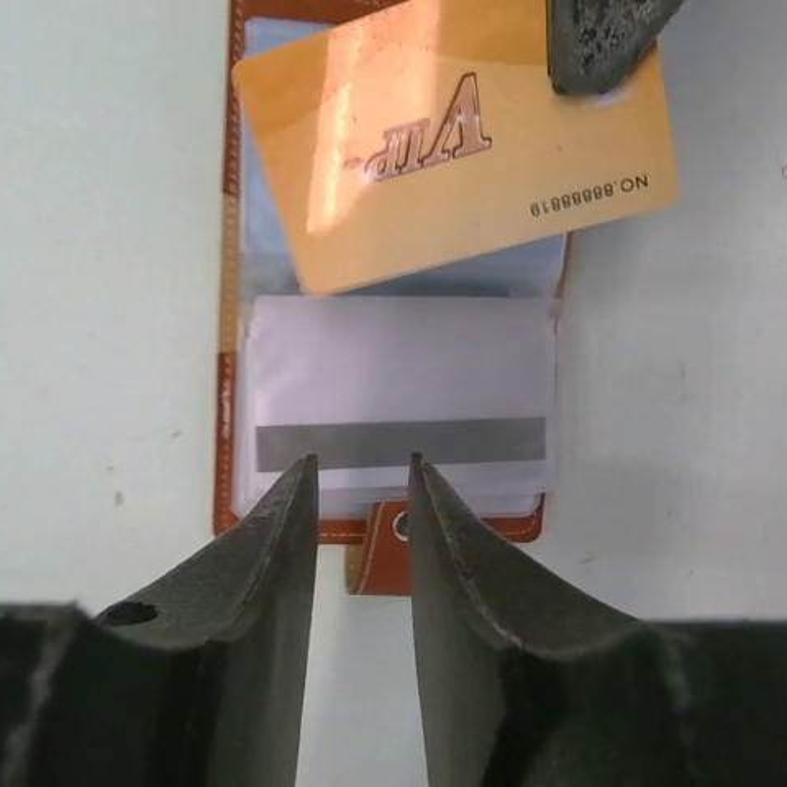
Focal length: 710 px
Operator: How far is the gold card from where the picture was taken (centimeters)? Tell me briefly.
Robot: The depth is 14.6 centimetres.
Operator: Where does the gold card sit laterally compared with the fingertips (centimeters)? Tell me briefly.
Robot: 1.5 centimetres to the right, approximately.
